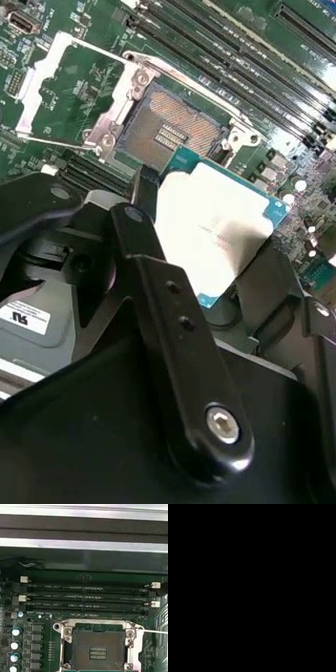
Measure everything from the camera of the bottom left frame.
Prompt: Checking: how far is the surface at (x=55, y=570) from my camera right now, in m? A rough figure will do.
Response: Around 0.30 meters.

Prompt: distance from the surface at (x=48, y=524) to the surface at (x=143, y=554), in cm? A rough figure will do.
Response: Roughly 9 centimeters in a straight line.

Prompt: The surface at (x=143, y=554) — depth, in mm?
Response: About 209 millimeters.

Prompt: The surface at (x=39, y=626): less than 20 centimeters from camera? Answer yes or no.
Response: No.

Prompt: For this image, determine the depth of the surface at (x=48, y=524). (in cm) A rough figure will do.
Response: It's roughly 15 centimeters from the lens.

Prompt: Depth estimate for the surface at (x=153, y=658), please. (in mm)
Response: It's about 291 millimeters away.

